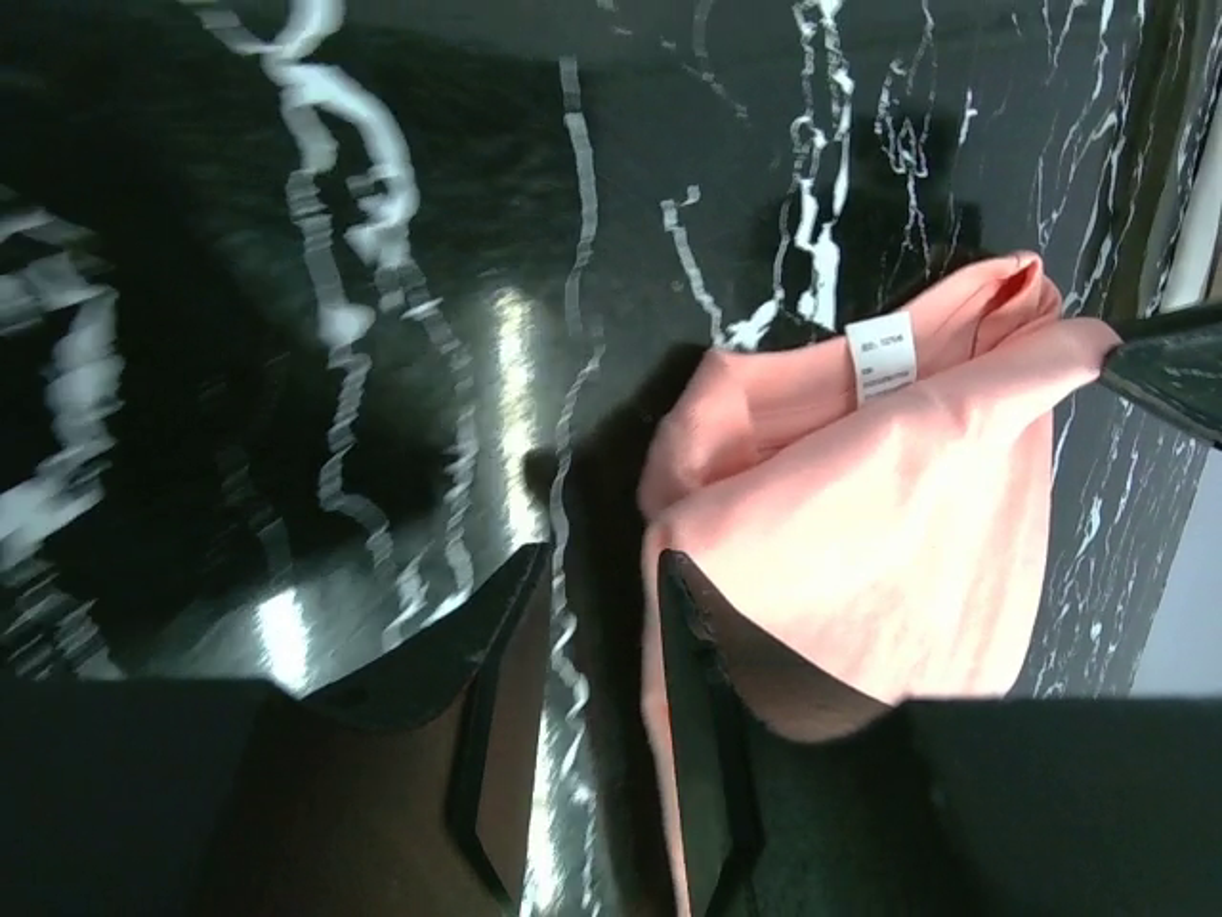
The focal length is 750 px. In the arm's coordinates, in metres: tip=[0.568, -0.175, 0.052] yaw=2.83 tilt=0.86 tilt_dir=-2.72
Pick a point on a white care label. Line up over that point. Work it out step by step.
White care label: pixel (881, 342)
Where the gripper would land: (523, 517)
Error right in the image ≈ 0.125 m
Error up in the image ≈ 0.029 m
Image right, in the arm's axes = (cos(yaw), sin(yaw)) = (cos(2.83), sin(2.83)) = (-0.952, 0.307)
Image up, in the arm's axes = (-sin(yaw), cos(yaw)) = (-0.307, -0.952)
Move = error right * image right + error up * image up = 0.125 * (-0.952, 0.307) + 0.029 * (-0.307, -0.952) = (-0.128, 0.011) m
Target = tip + move = (0.568, -0.175) + (-0.128, 0.011) = (0.440, -0.164) m
Length of the move = sqrt((-0.128)^2 + 0.011^2) = 0.128 m
Lined up already (within 0.02 m)? 0.128 >= 0.02, so no
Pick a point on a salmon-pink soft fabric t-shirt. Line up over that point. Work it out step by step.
Salmon-pink soft fabric t-shirt: pixel (875, 533)
Where the gripper would land: (523, 517)
Error right in the image ≈ 0.093 m
Error up in the image ≈ -0.018 m
Image right, in the arm's axes = (cos(yaw), sin(yaw)) = (cos(2.83), sin(2.83)) = (-0.952, 0.307)
Image up, in the arm's axes = (-sin(yaw), cos(yaw)) = (-0.307, -0.952)
Move = error right * image right + error up * image up = 0.093 * (-0.952, 0.307) + (-0.018) * (-0.307, -0.952) = (-0.083, 0.046) m
Target = tip + move = (0.568, -0.175) + (-0.083, 0.046) = (0.485, -0.129) m
Length of the move = sqrt((-0.083)^2 + 0.046^2) = 0.095 m
Lined up already (within 0.02 m)? 0.095 >= 0.02, so no
